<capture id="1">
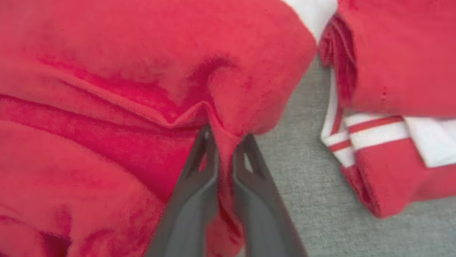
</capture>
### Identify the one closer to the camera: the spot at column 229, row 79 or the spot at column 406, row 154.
the spot at column 229, row 79

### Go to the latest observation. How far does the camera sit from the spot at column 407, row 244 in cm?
14 centimetres

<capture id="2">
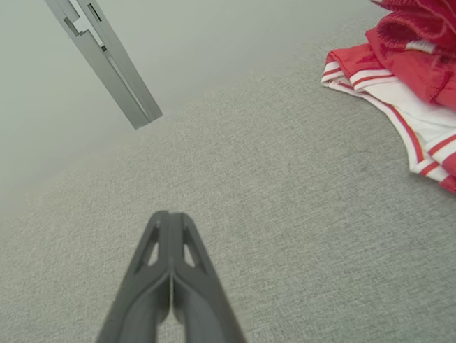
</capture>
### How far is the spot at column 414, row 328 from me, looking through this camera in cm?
17 centimetres

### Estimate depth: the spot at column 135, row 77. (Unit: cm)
72 centimetres

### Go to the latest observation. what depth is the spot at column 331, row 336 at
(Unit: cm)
18 centimetres

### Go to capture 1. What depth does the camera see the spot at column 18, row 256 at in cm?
10 centimetres

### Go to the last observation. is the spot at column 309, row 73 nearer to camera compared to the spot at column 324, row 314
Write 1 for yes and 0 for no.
0

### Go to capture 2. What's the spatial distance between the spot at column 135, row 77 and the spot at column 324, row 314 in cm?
65 centimetres

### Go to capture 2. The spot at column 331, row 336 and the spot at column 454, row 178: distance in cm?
11 centimetres

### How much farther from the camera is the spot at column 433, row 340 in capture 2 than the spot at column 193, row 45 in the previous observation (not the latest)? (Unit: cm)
7 centimetres

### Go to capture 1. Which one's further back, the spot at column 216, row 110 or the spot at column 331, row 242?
the spot at column 331, row 242

